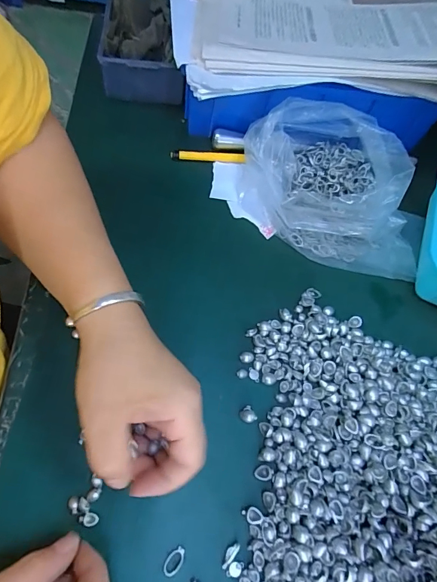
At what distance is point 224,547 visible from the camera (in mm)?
263

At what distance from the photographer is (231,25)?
35.4 cm

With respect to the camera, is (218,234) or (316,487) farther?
(218,234)

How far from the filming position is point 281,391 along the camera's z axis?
0.315m

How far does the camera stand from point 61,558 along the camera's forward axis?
0.218m

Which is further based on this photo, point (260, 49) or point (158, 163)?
point (158, 163)

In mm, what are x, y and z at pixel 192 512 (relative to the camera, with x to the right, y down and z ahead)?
(-19, 156, 270)

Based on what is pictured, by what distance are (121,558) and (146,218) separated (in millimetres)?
273

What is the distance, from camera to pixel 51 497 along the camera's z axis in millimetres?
258

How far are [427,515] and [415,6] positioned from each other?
1.506ft

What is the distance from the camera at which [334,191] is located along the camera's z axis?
0.373 metres

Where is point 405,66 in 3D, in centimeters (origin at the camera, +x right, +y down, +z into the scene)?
(16.4, -20.0, 33.2)

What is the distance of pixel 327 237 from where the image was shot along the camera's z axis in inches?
14.85

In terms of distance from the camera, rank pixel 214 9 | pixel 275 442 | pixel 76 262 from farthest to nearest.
pixel 214 9 → pixel 275 442 → pixel 76 262

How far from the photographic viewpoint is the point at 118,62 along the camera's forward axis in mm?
389

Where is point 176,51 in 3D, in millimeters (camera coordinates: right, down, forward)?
(-40, -228, 347)

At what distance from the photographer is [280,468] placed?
0.288 metres

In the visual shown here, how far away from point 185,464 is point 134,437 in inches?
1.36

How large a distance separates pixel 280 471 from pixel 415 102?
14.53 inches

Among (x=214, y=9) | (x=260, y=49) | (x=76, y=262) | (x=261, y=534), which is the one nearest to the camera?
(x=76, y=262)

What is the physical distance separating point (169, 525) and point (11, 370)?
16.6 centimetres

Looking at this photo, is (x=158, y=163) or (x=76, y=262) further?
(x=158, y=163)

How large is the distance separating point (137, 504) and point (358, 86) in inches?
15.57
